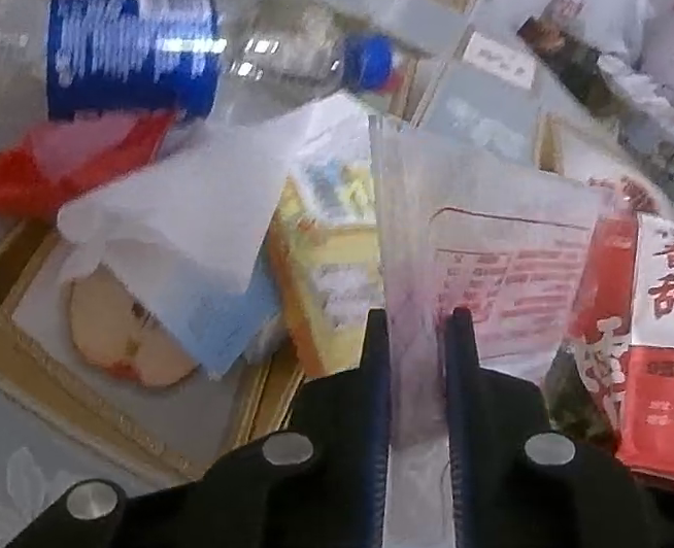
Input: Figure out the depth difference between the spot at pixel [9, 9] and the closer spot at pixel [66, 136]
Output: Looks like 8.3 centimeters.
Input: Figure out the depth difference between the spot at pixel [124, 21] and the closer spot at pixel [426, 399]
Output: Looks like 13.7 centimeters.
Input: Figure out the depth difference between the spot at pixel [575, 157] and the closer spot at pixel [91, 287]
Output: Looks like 15.6 centimeters.
